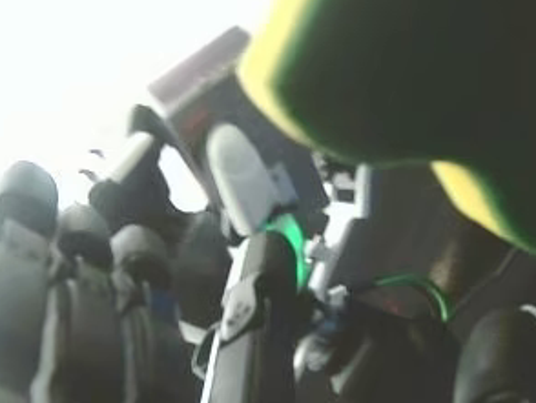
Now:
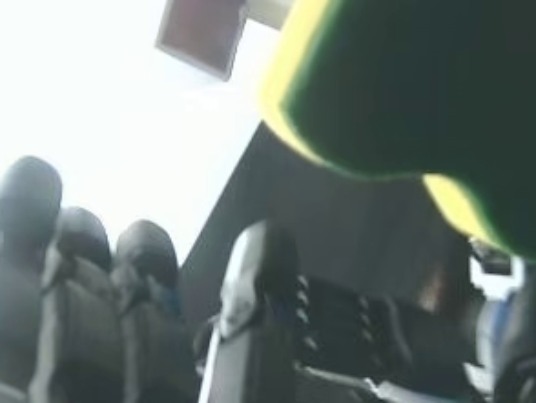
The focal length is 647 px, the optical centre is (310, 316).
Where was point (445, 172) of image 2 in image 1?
[454, 158]
